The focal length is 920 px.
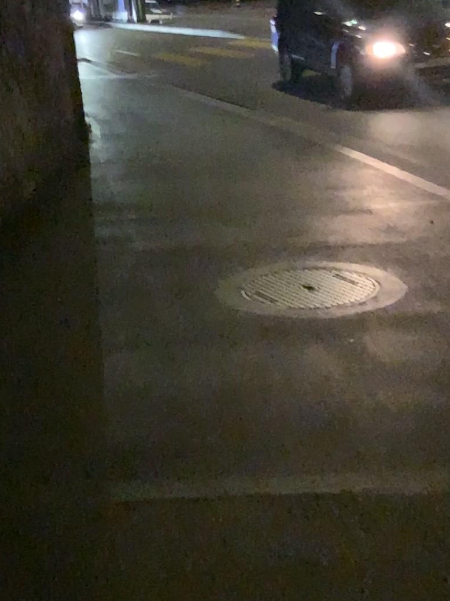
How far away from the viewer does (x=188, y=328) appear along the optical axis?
4.34 metres

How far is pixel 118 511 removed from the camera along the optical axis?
111 inches

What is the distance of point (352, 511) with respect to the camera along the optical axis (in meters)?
2.75

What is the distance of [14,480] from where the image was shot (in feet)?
9.87

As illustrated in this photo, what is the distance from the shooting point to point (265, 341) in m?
4.12

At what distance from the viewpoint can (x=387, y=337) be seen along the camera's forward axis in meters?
4.11

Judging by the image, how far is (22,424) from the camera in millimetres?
3442

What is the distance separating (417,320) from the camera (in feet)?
14.1

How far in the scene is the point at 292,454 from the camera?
123 inches
